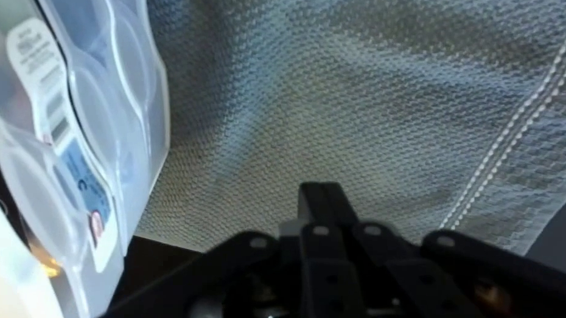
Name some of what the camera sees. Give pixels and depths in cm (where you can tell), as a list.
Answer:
- towel (369,106): 27.8 cm
- label (44,75)

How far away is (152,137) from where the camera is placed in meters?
0.25

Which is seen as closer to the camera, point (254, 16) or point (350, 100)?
point (254, 16)

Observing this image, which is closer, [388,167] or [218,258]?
[218,258]

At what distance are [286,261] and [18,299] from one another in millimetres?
89

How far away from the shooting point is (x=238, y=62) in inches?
10.34

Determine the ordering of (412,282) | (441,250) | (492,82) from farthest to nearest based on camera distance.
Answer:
(492,82)
(441,250)
(412,282)

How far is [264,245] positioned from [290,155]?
0.599ft

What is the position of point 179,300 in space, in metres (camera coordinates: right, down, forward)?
(-0.023, 0.031, 0.095)

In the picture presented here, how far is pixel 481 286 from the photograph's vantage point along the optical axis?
115 mm

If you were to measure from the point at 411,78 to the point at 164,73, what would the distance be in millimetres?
145

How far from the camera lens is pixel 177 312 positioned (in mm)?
91

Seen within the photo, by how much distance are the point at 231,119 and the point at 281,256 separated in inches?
6.81

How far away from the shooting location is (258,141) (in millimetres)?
293

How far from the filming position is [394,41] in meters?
0.25

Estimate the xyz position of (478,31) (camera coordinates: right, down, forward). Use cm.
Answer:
(10.3, -6.8, 25.1)

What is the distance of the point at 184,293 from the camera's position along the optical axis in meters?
0.10

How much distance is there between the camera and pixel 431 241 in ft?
0.41
